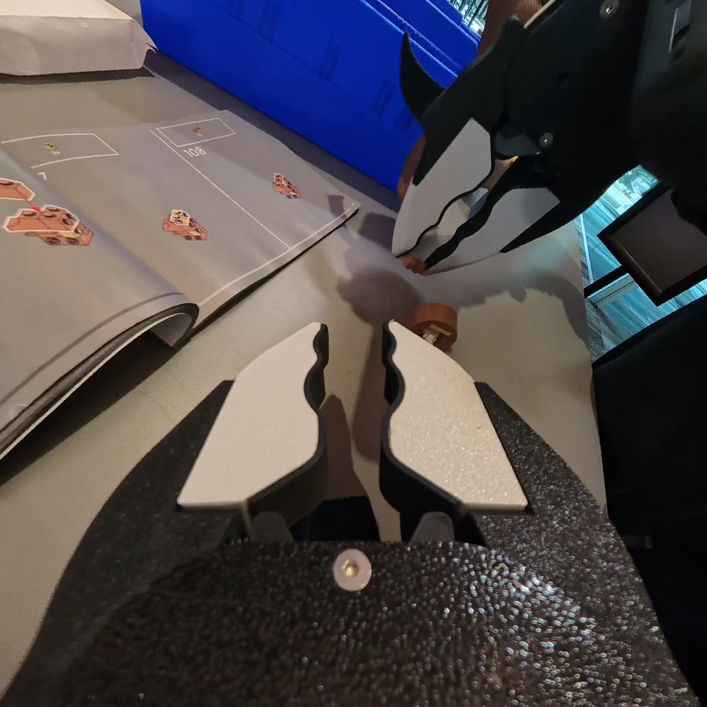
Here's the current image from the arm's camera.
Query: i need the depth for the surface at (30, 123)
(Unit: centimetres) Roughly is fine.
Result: About 17 cm.
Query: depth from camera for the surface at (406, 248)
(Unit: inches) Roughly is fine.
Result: About 8 in.
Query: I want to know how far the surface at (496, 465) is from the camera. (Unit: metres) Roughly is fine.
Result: About 0.07 m.
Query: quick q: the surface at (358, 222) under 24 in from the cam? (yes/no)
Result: Yes.
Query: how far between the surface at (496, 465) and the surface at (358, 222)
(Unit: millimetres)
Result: About 240 mm.
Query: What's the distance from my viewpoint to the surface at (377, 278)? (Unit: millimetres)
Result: About 243 mm.
